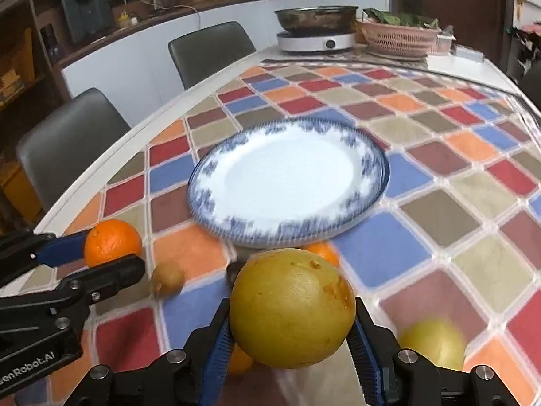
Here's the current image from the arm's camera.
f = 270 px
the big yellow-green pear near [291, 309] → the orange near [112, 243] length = 11.2 centimetres
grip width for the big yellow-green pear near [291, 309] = 4.5 centimetres
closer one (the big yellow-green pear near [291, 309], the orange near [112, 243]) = the big yellow-green pear
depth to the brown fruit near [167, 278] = 19.7 centimetres
